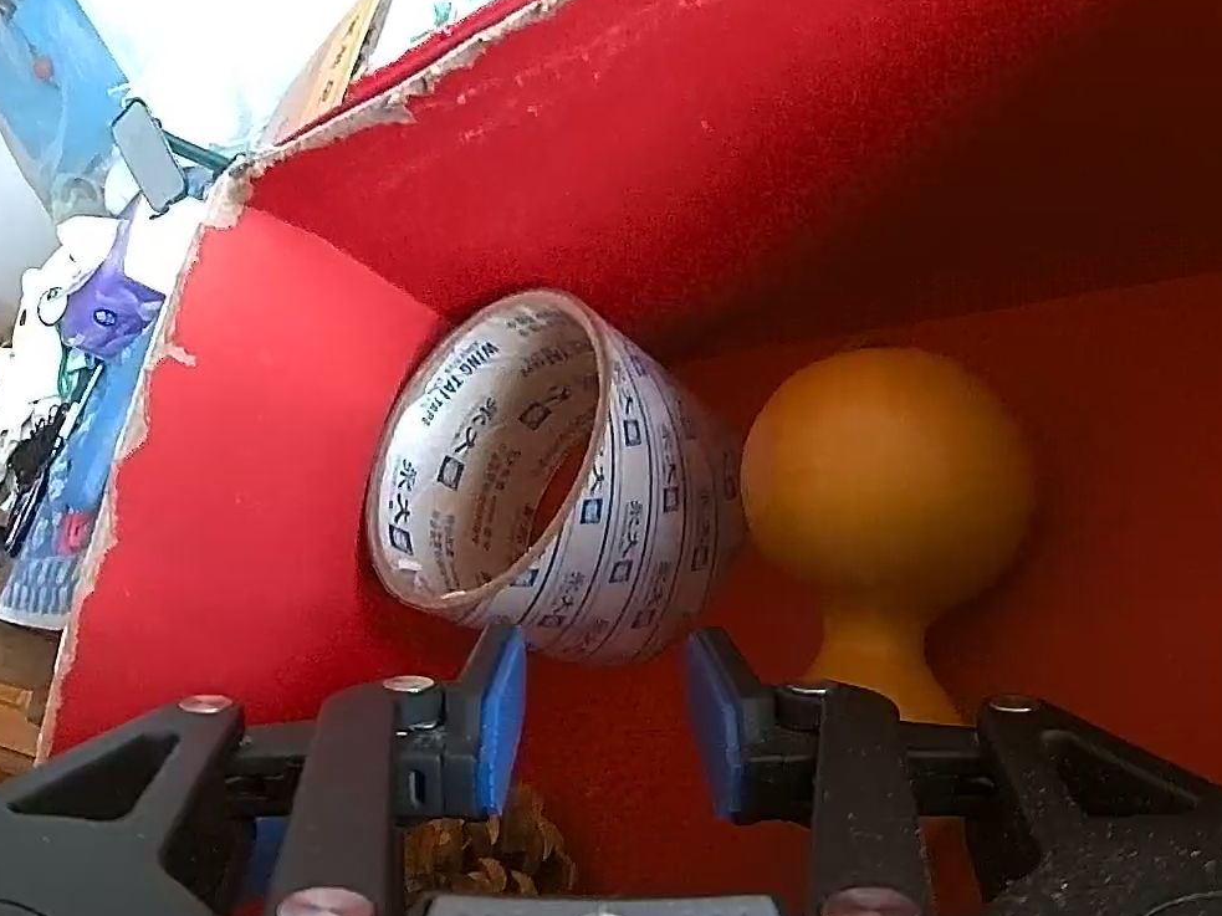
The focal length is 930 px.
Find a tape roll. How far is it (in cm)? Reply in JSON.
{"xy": [536, 380], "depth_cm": 25.6}
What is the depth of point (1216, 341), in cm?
16.8
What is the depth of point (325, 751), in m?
0.079
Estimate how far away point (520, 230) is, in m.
0.216
